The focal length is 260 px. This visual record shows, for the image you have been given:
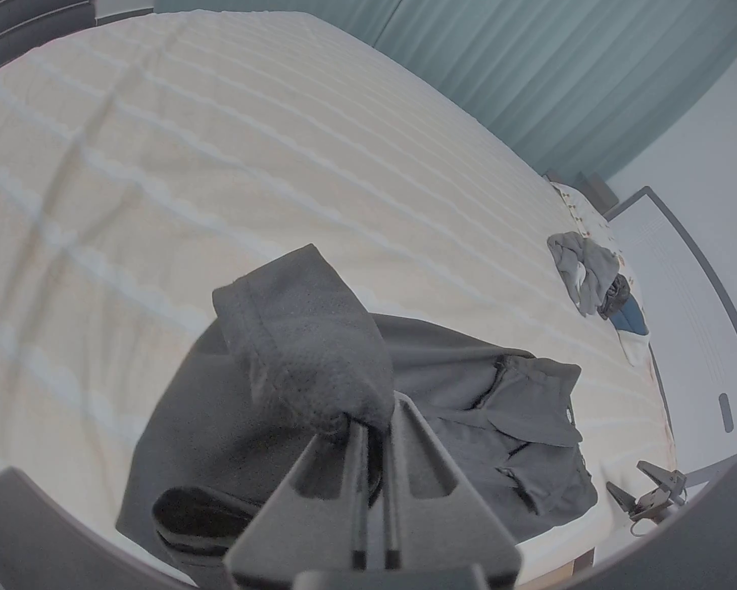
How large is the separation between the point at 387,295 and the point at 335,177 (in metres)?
0.155

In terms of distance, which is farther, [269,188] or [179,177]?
[269,188]

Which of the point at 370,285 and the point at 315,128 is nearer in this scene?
the point at 370,285

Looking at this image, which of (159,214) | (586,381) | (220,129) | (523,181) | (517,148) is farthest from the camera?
(517,148)

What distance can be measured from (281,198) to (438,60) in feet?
4.669

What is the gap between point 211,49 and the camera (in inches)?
11.48

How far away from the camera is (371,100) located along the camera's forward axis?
46.6 centimetres

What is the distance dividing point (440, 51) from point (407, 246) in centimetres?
139.1

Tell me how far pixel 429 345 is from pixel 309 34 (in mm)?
941

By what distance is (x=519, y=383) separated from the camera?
0.825ft

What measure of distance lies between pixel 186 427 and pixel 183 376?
30mm

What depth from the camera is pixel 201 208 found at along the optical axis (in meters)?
0.187

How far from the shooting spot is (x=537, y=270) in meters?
0.468

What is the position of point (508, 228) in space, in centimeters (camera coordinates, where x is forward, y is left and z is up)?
(48.7, -28.8, 13.2)

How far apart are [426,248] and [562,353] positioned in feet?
0.996

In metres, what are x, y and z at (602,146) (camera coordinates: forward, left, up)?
(1.132, -1.487, 0.890)

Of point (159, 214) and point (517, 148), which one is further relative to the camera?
point (517, 148)

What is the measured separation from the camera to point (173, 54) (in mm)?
241

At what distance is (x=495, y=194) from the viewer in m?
0.554

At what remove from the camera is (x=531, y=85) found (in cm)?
98.8

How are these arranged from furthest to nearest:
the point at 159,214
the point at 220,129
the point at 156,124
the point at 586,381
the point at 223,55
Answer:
1. the point at 586,381
2. the point at 223,55
3. the point at 220,129
4. the point at 156,124
5. the point at 159,214

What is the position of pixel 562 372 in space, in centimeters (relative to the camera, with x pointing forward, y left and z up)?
(30.5, -26.4, -11.3)

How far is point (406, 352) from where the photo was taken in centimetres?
20.8
